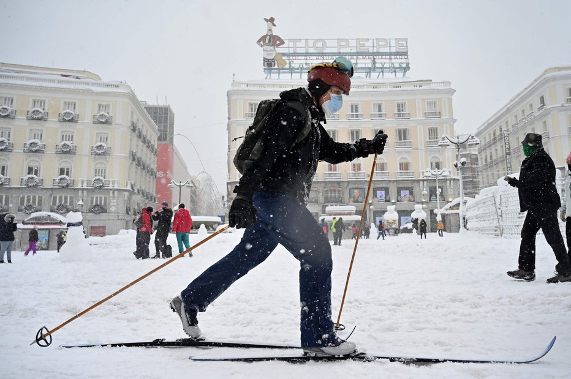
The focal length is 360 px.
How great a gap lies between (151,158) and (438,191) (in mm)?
38291

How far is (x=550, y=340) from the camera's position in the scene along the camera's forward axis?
2080mm

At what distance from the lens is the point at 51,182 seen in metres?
36.9

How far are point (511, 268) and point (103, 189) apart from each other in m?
39.0

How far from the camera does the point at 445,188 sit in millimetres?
37938

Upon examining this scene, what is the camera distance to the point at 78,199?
37.2 metres

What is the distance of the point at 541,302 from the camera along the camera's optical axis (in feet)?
9.86

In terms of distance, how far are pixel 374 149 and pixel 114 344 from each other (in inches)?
81.2

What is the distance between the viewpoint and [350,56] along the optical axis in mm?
42531

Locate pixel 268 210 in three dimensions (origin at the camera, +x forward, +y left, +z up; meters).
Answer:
(1.94, 0.09, -0.11)

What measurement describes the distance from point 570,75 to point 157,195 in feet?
184

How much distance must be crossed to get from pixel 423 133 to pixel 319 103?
1566 inches

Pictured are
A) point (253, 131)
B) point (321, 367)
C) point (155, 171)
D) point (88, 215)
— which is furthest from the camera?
point (155, 171)

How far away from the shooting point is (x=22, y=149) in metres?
36.3

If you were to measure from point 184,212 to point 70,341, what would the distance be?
8032mm

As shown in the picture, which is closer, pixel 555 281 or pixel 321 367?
pixel 321 367

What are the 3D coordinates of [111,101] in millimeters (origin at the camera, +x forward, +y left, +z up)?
(38594, 18451, 9372)

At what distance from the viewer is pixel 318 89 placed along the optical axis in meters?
2.21

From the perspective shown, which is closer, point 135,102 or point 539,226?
point 539,226

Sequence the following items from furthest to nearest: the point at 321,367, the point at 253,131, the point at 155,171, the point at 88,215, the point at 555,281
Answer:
the point at 155,171
the point at 88,215
the point at 555,281
the point at 253,131
the point at 321,367

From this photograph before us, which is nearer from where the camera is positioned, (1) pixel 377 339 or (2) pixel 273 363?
(2) pixel 273 363

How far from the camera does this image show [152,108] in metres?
73.6

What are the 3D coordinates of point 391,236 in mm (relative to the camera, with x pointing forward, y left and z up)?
(29594, -8609, -3793)
